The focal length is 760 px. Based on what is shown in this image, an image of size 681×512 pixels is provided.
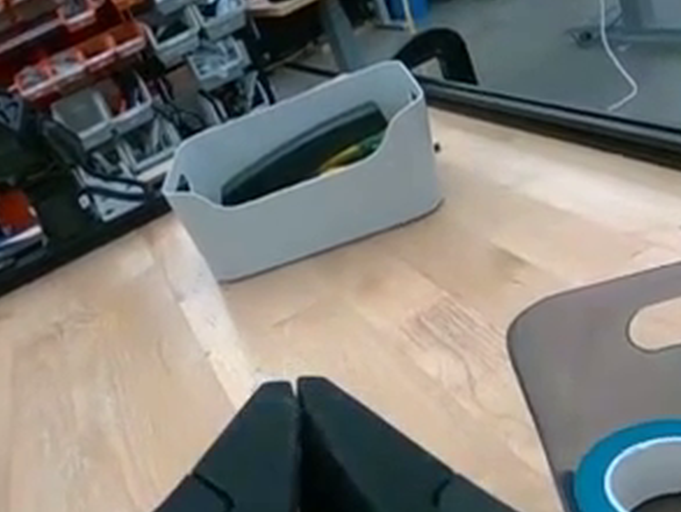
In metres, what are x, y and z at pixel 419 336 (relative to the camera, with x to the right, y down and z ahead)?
(0.041, 0.044, 0.425)

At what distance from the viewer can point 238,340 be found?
483 millimetres

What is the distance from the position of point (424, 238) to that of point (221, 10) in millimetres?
1953

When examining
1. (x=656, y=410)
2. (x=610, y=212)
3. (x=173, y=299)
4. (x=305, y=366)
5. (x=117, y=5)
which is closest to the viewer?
(x=656, y=410)

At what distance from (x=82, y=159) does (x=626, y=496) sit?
602mm

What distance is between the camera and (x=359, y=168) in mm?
519

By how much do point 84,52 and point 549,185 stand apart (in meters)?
2.049

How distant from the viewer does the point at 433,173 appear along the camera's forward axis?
20.94 inches

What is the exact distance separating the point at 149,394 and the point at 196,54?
78.60 inches

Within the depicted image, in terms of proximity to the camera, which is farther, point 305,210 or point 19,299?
point 19,299

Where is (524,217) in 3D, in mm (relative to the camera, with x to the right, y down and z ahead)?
(112, -24, 499)

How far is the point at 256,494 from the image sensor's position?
68 mm

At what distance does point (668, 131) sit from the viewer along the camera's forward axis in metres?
0.502

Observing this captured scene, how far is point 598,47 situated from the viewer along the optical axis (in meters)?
3.344

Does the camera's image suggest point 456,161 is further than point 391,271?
Yes

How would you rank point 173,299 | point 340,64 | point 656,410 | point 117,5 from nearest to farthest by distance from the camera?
1. point 656,410
2. point 173,299
3. point 117,5
4. point 340,64

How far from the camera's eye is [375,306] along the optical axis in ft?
1.531

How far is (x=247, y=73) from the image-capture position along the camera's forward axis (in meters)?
2.389

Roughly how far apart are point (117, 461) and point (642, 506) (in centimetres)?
26.8

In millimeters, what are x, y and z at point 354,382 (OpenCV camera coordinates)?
(6, 68, 404)

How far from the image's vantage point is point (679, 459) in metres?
0.263

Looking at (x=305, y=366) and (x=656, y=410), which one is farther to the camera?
(x=305, y=366)

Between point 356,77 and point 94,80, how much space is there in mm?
1878
